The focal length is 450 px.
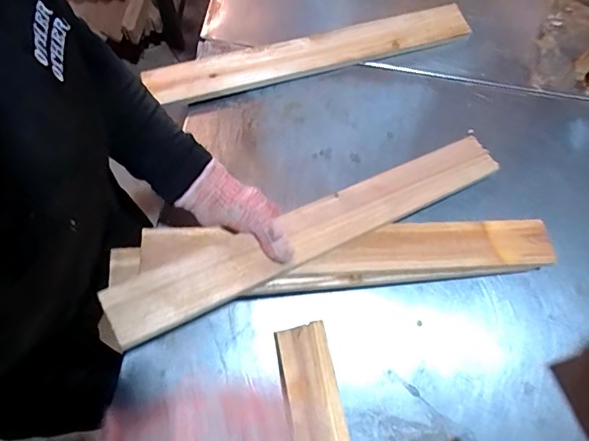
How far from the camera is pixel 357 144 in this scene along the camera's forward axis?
2.028ft

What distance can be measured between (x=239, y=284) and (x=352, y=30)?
434 mm

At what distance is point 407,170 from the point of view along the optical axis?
557 mm

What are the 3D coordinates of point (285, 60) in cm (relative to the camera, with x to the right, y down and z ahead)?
(-1.3, -22.9, 63.5)

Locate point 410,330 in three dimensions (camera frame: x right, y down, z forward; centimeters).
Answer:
(14.3, 13.6, 55.5)

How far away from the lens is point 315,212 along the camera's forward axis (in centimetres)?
50.8

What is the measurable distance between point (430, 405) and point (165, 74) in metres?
0.543

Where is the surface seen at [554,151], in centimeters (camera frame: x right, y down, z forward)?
(36.9, -9.9, 63.8)

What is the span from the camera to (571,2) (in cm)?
69.5

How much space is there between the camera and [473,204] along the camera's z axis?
0.617 meters

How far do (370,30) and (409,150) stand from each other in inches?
7.88

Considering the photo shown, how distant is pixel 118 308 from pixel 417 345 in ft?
1.141

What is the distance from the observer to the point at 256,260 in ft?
1.538

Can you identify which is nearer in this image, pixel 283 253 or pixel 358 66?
pixel 283 253

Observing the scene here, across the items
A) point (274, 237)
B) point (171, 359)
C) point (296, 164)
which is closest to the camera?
point (274, 237)

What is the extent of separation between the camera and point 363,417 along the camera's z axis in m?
0.523

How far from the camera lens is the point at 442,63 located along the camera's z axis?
25.84 inches

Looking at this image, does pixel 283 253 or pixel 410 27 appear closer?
pixel 283 253

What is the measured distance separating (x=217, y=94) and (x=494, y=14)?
456 millimetres

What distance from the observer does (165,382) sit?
52.5cm

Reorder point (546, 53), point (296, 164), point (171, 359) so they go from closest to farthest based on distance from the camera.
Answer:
1. point (171, 359)
2. point (296, 164)
3. point (546, 53)

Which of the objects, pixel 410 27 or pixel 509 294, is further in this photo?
pixel 410 27

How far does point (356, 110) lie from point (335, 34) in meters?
0.127
